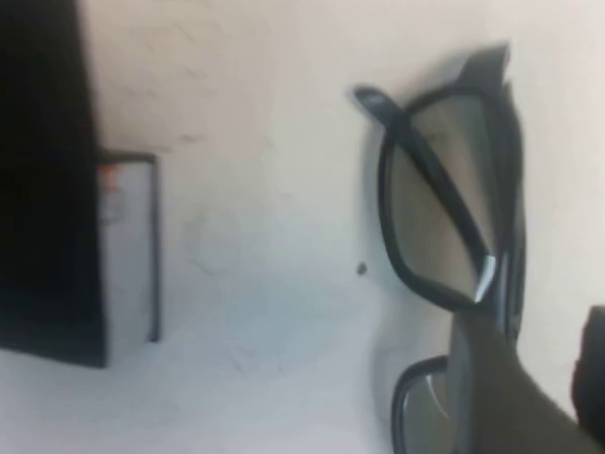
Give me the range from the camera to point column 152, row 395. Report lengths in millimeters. 239 millimeters.
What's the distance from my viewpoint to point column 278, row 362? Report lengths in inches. 8.9 inches.
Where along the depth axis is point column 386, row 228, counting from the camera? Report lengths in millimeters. 204 millimeters.
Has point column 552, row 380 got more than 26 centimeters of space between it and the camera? No.
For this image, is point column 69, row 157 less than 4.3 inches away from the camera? No.
